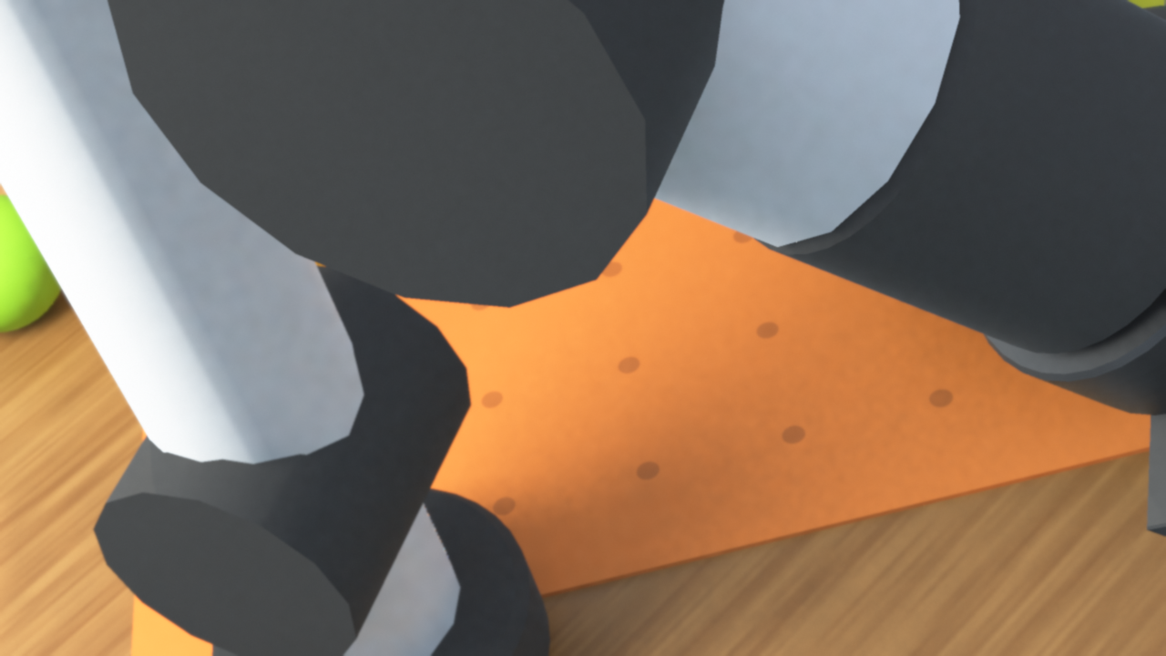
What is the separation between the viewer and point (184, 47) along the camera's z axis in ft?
1.02

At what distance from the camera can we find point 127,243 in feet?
1.77

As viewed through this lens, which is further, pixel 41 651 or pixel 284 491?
pixel 41 651

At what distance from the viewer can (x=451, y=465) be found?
2.588 feet

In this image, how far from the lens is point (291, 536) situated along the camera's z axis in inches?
23.40

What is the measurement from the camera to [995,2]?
13.59 inches

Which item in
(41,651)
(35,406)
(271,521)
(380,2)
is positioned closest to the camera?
(380,2)

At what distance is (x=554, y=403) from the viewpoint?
31.42 inches

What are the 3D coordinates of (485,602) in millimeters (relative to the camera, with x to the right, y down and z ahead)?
(-32, 90, 695)

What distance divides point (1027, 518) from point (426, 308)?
10.41 inches

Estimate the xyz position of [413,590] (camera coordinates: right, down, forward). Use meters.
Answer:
(-0.054, 0.083, 0.667)

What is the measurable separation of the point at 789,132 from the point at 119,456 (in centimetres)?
55.5

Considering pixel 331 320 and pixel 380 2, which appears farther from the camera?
pixel 331 320

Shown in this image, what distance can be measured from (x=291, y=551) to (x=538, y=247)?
29.8cm

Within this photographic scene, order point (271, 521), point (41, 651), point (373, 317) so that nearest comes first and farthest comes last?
point (271, 521)
point (373, 317)
point (41, 651)

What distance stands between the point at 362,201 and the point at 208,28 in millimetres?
36

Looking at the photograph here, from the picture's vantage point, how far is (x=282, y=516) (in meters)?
0.59

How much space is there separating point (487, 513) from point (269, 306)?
0.17 m

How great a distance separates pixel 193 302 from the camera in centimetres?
55.8

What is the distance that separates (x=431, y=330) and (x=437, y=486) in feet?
0.48

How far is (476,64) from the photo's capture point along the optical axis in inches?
11.50

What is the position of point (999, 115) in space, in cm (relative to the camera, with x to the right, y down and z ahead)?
(6.8, -3.5, 34.4)

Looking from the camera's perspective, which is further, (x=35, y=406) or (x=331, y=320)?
(x=35, y=406)
